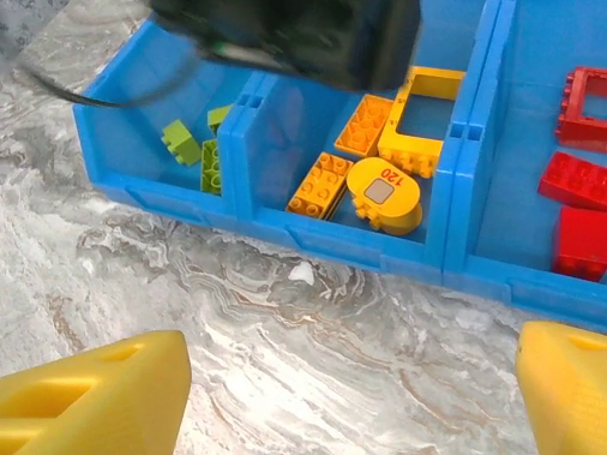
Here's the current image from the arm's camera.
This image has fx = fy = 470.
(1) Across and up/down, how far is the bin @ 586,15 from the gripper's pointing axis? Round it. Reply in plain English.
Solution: Move 0.19 meters to the right and 0.03 meters up.
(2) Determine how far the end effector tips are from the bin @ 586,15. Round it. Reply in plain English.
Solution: Roughly 0.36 meters.
